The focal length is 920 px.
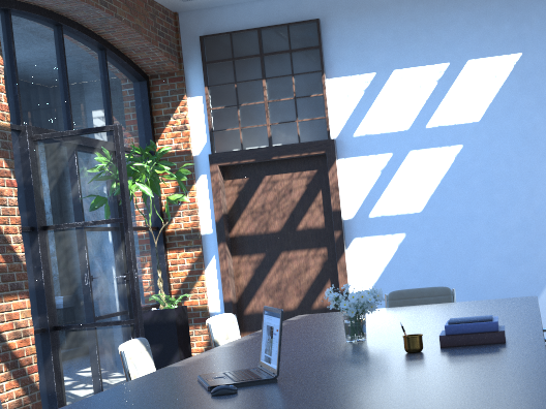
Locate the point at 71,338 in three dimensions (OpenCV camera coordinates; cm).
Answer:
(-167, 112, 768)

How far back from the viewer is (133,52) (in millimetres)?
9721

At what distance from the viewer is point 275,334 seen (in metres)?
3.63

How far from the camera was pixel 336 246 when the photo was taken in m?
9.67

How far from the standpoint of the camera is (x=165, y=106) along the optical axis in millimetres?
10256

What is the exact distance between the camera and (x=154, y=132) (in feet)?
33.7

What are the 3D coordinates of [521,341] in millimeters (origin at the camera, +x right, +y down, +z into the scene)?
(1112, 610, 3999)

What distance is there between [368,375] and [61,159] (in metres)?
4.87

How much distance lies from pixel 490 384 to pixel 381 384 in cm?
42

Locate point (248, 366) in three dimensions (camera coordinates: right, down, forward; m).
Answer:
(-0.11, 0.74, 4.14)

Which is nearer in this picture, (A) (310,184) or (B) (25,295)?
(B) (25,295)

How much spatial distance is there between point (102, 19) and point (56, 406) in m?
3.57

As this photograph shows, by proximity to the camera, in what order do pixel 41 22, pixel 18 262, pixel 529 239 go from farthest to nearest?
1. pixel 529 239
2. pixel 41 22
3. pixel 18 262

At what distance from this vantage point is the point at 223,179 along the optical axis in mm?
10178

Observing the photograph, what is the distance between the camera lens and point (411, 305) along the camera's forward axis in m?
7.06

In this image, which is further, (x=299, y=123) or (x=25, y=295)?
(x=299, y=123)

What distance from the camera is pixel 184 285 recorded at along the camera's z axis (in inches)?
400

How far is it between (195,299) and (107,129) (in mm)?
3046

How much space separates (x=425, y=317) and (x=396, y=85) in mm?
4403

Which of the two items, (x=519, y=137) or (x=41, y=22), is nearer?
(x=41, y=22)

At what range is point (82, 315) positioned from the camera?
7.66 metres

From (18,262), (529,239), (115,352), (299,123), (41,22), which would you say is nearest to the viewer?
(18,262)

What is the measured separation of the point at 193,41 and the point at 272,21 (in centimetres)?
90
